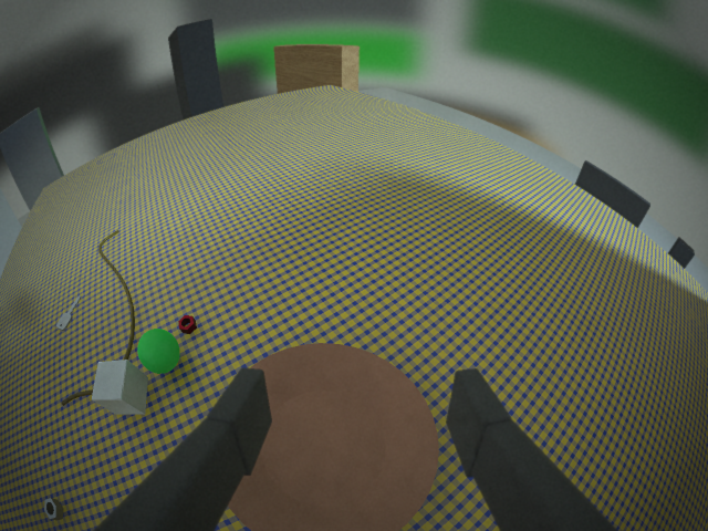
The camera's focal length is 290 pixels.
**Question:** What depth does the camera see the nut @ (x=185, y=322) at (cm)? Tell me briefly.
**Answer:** Measured from the camera, the nut @ (x=185, y=322) is 24.8 centimeters away.

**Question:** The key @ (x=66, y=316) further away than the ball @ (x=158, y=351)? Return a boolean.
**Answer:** true

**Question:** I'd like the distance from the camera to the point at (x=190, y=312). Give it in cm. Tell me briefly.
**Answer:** The depth of the point at (x=190, y=312) is 26.1 centimeters.

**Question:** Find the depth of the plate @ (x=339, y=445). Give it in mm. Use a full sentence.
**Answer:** The plate @ (x=339, y=445) has a depth from the camera of 180 millimeters.

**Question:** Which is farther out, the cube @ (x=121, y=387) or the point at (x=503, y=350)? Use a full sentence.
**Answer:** Comparing how far the cube @ (x=121, y=387) and the point at (x=503, y=350) are from the camera, the farther is the point at (x=503, y=350).

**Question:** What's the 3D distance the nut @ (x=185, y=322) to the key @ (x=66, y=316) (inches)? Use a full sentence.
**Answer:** Going straight from the nut @ (x=185, y=322) to the key @ (x=66, y=316) covers 7.8 inches.

